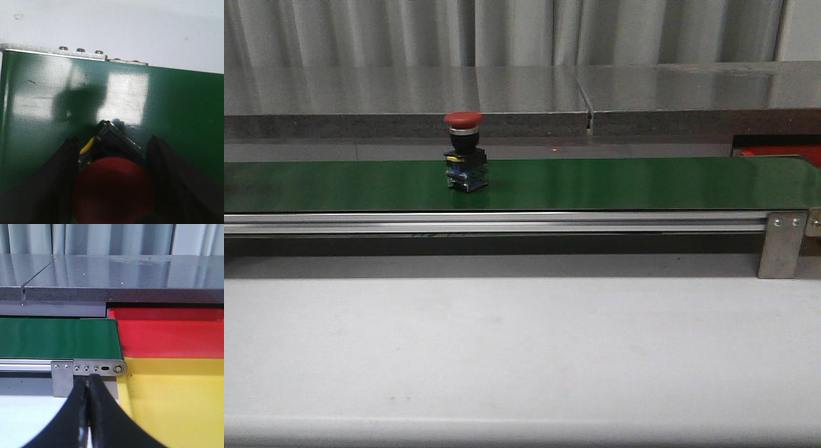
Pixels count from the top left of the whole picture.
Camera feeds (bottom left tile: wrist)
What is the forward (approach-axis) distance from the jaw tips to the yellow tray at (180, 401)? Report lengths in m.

0.200 m

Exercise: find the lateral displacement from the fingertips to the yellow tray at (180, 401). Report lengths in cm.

right by 14.1 cm

